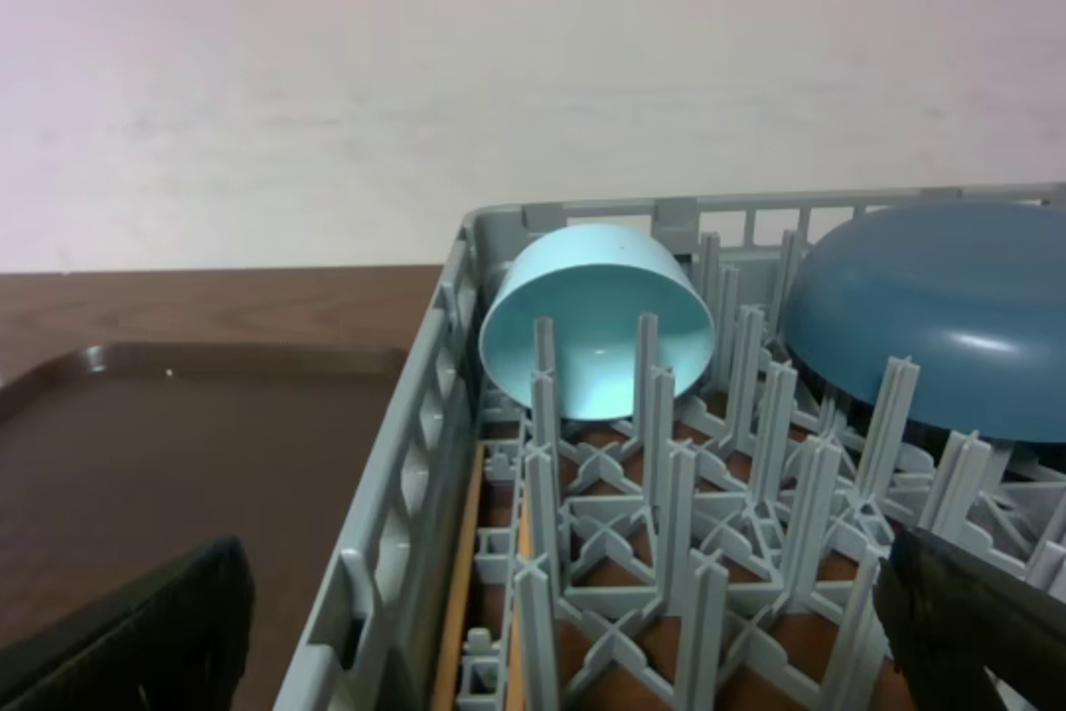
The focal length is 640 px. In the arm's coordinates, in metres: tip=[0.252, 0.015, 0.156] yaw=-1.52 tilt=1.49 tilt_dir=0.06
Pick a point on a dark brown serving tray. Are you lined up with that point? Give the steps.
Dark brown serving tray: pixel (147, 455)
Spot straight below the gripper: below the picture
Gap right in the picture ≈ -0.259 m
Gap up in the picture ≈ 0.236 m
Picture right, in the arm's axes = (cos(yaw), sin(yaw)) = (cos(-1.52), sin(-1.52)) = (0.051, -0.999)
Picture up, in the arm's axes = (-sin(yaw), cos(yaw)) = (0.999, 0.051)
Move = gap right · picture right + gap up · picture up = -0.259 · (0.051, -0.999) + 0.236 · (0.999, 0.051) = (0.223, 0.271) m
Target = tip + move = (0.252, 0.015) + (0.223, 0.271) = (0.475, 0.286) m
Distance to move = √(0.223² + 0.271²) = 0.351 m
Lined up (within 0.02 m)? 0.351 ≥ 0.02, so no
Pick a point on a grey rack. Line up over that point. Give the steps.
Grey rack: pixel (423, 492)
Spot straight below the gripper: below the picture
Gap right in the picture ≈ -0.061 m
Gap up in the picture ≈ 0.132 m
Picture right, in the arm's axes = (cos(yaw), sin(yaw)) = (cos(-1.52), sin(-1.52)) = (0.051, -0.999)
Picture up, in the arm's axes = (-sin(yaw), cos(yaw)) = (0.999, 0.051)
Move = gap right · picture right + gap up · picture up = -0.061 · (0.051, -0.999) + 0.132 · (0.999, 0.051) = (0.129, 0.068) m
Target = tip + move = (0.252, 0.015) + (0.129, 0.068) = (0.381, 0.083) m
Distance to move = √(0.129² + 0.068²) = 0.146 m
Lined up already (within 0.02 m)? 0.146 ≥ 0.02, so no
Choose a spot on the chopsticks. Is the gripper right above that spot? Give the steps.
Chopsticks: pixel (455, 591)
Spot straight below the gripper: below the picture
Gap right in the picture ≈ -0.054 m
Gap up in the picture ≈ 0.124 m
Picture right, in the arm's axes = (cos(yaw), sin(yaw)) = (cos(-1.52), sin(-1.52)) = (0.051, -0.999)
Picture up, in the arm's axes = (-sin(yaw), cos(yaw)) = (0.999, 0.051)
Move = gap right · picture right + gap up · picture up = -0.054 · (0.051, -0.999) + 0.124 · (0.999, 0.051) = (0.121, 0.060) m
Target = tip + move = (0.252, 0.015) + (0.121, 0.060) = (0.373, 0.075) m
Distance to move = √(0.121² + 0.060²) = 0.135 m
Lined up (within 0.02 m)? 0.135 ≥ 0.02, so no
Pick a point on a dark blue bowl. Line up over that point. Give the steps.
Dark blue bowl: pixel (997, 315)
Spot straight below the gripper: below the picture
Gap right in the picture ≈ 0.192 m
Gap up in the picture ≈ 0.192 m
Picture right, in the arm's axes = (cos(yaw), sin(yaw)) = (cos(-1.52), sin(-1.52)) = (0.051, -0.999)
Picture up, in the arm's axes = (-sin(yaw), cos(yaw)) = (0.999, 0.051)
Move = gap right · picture right + gap up · picture up = 0.192 · (0.051, -0.999) + 0.192 · (0.999, 0.051) = (0.202, -0.182) m
Target = tip + move = (0.252, 0.015) + (0.202, -0.182) = (0.454, -0.167) m
Distance to move = √(0.202² + (-0.182)²) = 0.272 m
Lined up already (within 0.02 m)? 0.272 ≥ 0.02, so no
